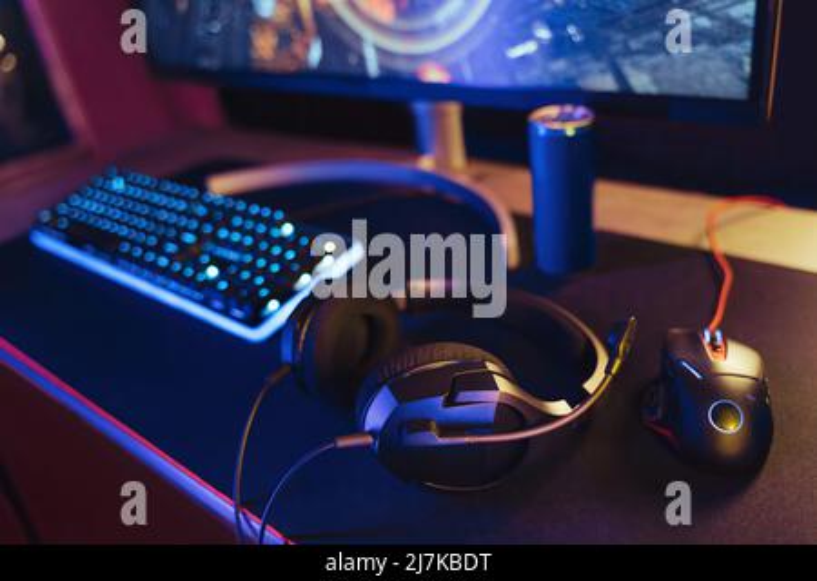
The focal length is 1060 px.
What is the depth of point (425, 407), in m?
0.677
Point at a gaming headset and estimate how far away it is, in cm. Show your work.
Pixel: (442, 384)
Opposite edges: (282, 358), (598, 398)
Apparent size = sqrt((598 - 282)^2 + (398 - 358)^2) = 319 px
Real size: about 20.8 cm
Depth = focal length * real size / apparent size = 1060 * 20.8 / 319 = 69.1 cm
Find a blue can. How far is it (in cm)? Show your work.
Pixel: (563, 187)
Opposite edges: (561, 106), (563, 275)
Apparent size = sqrt((563 - 561)^2 + (275 - 106)^2) = 169 px
Real size: about 13.6 cm
Depth = focal length * real size / apparent size = 1060 * 13.6 / 169 = 85.3 cm
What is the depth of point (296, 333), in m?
0.765
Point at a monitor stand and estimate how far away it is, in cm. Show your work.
Pixel: (411, 171)
Opposite edges: (207, 178), (509, 211)
Apparent size = sqrt((509 - 207)^2 + (211 - 178)^2) = 304 px
Real size: about 31.2 cm
Depth = focal length * real size / apparent size = 1060 * 31.2 / 304 = 108.8 cm
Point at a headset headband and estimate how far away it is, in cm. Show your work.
Pixel: (527, 325)
Opposite edges: (411, 282), (605, 369)
Apparent size = sqrt((605 - 411)^2 + (369 - 282)^2) = 213 px
Real size: about 16.4 cm
Depth = focal length * real size / apparent size = 1060 * 16.4 / 213 = 81.6 cm
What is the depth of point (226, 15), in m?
1.092
